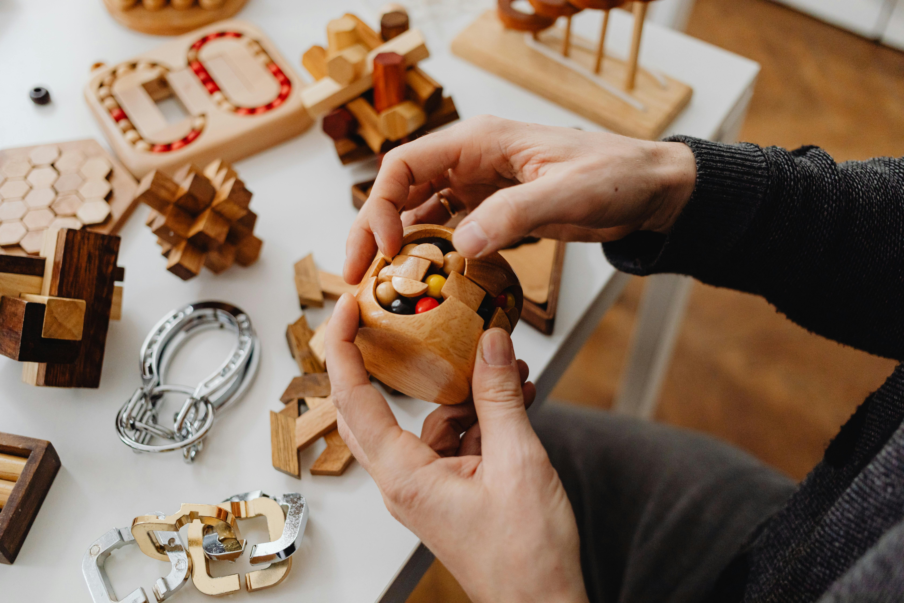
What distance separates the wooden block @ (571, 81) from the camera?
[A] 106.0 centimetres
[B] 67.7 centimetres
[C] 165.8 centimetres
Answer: B
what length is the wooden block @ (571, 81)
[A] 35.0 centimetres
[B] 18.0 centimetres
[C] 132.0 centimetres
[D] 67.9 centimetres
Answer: B
